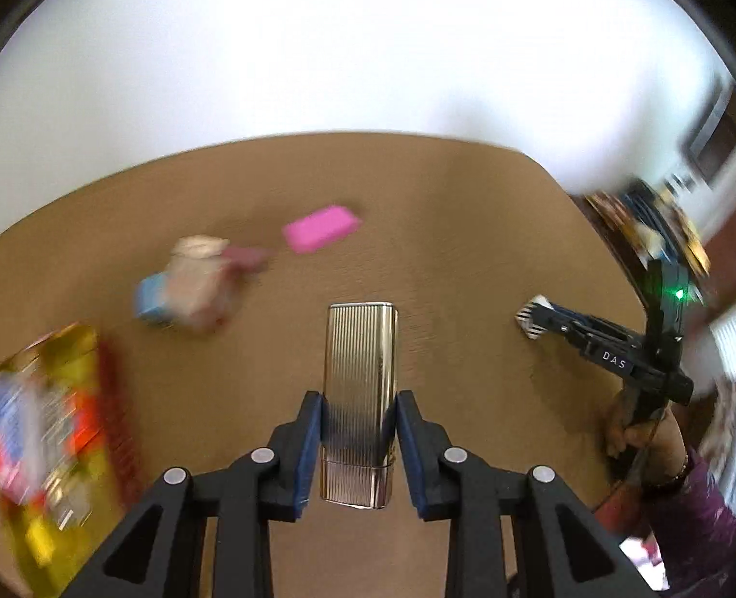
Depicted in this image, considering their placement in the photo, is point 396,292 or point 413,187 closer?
point 396,292

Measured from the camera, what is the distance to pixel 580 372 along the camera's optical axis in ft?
0.92

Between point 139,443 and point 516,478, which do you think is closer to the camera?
point 516,478

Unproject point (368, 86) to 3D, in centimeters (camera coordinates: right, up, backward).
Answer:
(0.5, 33.6, -38.1)

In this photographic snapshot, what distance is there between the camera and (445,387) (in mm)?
246

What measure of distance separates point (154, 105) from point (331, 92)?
268 millimetres

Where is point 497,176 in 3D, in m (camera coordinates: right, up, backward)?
(0.232, 0.222, -0.466)

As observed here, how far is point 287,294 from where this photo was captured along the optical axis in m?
0.27

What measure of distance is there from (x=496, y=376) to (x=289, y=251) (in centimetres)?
23.9

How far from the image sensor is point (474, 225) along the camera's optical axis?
37.0cm

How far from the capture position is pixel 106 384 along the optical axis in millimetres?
177

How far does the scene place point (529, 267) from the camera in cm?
35.3

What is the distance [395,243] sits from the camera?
1.059ft

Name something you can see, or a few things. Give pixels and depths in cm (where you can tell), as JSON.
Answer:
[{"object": "gold ribbed metal case", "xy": [358, 367], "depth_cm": 11.0}, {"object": "brown table", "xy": [460, 217], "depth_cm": 37.2}, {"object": "blurred yellow package", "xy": [49, 430]}, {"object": "pink box", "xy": [322, 228], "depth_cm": 30.4}]

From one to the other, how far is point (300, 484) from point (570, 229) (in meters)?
0.56

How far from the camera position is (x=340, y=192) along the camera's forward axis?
0.35 metres

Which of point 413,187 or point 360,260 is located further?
point 413,187

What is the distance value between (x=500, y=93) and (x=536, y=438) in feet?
1.90
